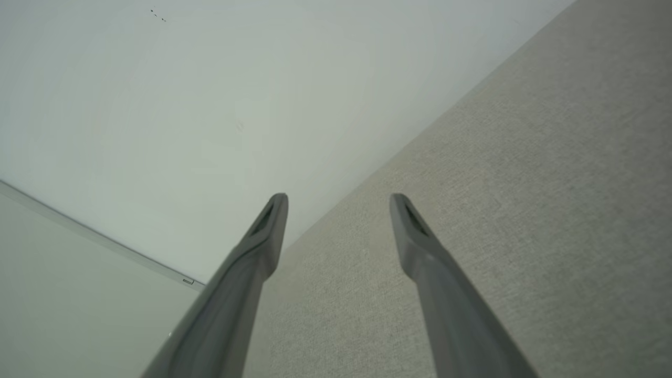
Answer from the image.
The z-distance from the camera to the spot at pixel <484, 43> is 48.9 centimetres.
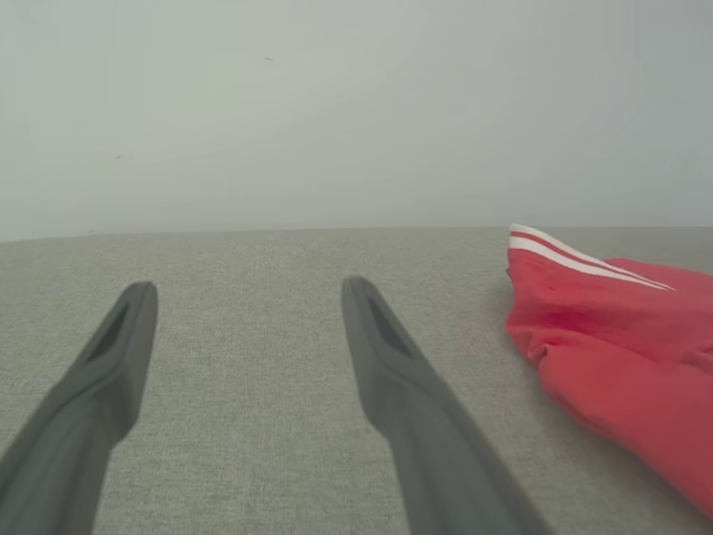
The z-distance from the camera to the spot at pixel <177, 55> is 54.9 centimetres.
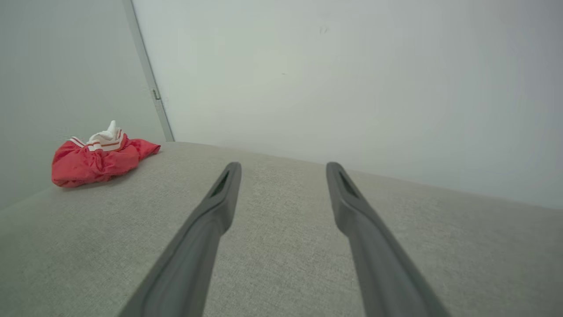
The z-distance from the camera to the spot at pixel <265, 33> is 54.5 centimetres.
